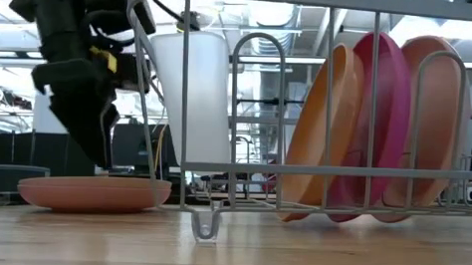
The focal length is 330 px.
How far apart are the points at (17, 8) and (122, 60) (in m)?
0.132
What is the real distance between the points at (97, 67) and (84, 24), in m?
0.114
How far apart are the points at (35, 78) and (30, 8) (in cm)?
15.3
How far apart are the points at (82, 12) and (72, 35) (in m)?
0.039
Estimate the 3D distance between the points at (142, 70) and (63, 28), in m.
0.094
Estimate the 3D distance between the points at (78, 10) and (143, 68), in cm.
9.9
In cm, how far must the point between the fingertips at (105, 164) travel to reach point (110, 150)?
2.8
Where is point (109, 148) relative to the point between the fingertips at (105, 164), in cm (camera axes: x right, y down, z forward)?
-0.5, -2.0, 2.2
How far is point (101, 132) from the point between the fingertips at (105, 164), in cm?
4.5
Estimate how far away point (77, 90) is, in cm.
33.7
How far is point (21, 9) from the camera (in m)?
0.379
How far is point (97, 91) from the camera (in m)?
0.344
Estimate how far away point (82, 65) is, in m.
0.306
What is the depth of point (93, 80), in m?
0.344
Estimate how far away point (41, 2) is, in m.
0.365
